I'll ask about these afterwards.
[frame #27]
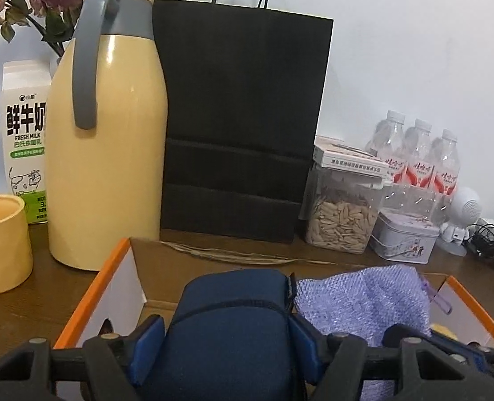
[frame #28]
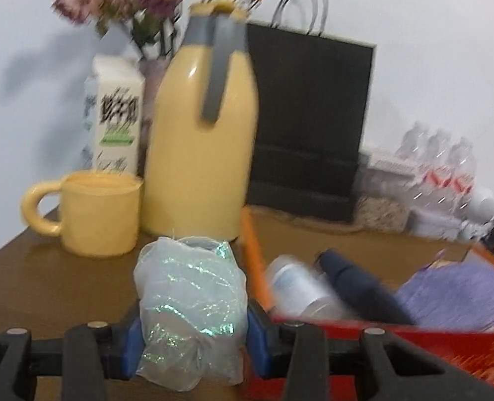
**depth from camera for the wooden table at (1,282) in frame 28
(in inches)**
about 11.4in

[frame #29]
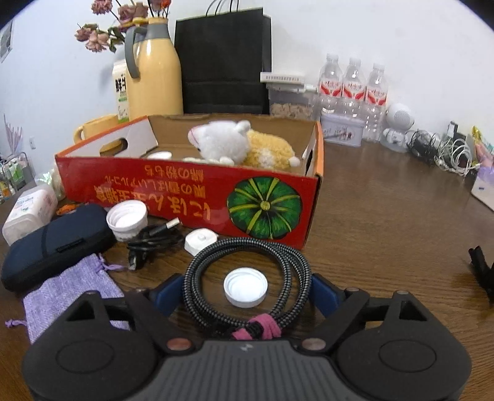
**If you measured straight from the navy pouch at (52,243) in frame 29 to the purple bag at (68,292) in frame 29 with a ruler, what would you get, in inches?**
about 2.0in

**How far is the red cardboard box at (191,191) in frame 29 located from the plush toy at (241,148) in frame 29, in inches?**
about 2.8in

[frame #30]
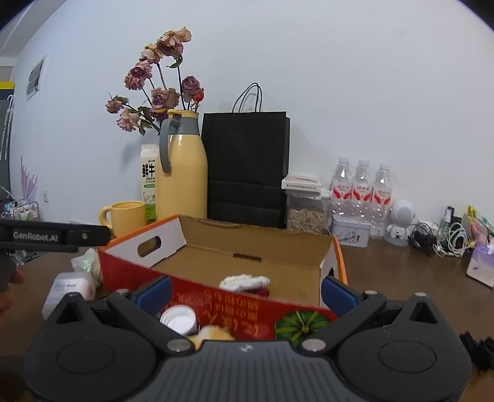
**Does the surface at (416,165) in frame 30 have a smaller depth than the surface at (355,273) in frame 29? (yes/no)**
no

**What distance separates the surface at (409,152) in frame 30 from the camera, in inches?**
about 22.1in

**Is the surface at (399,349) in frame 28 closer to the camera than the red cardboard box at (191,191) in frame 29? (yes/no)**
yes

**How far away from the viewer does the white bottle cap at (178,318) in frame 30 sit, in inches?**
about 9.1in

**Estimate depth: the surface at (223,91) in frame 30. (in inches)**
about 26.8in

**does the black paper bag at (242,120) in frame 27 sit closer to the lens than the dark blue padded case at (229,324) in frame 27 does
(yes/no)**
no

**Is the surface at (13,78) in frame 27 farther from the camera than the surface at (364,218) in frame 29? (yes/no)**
yes

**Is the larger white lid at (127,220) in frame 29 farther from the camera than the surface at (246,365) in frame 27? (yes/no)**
yes

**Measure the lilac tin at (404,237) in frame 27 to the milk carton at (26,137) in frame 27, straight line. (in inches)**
about 22.3in

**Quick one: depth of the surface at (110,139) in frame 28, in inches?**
about 20.2in

